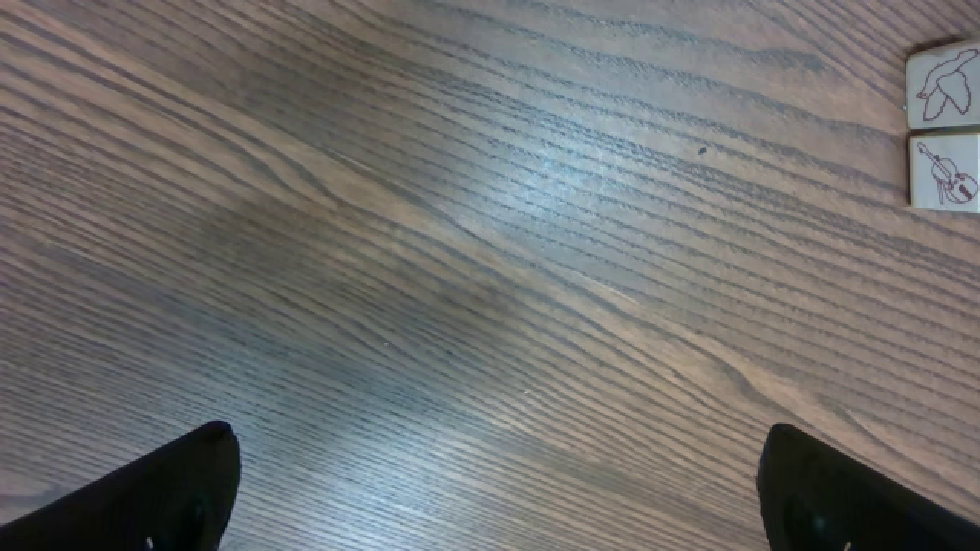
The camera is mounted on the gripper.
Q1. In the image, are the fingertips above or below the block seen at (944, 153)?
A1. Below.

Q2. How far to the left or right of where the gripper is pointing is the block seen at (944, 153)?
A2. Right 17.8cm.

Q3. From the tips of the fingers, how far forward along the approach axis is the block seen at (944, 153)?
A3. 12.5cm.

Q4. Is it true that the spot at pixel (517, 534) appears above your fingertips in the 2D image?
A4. No.

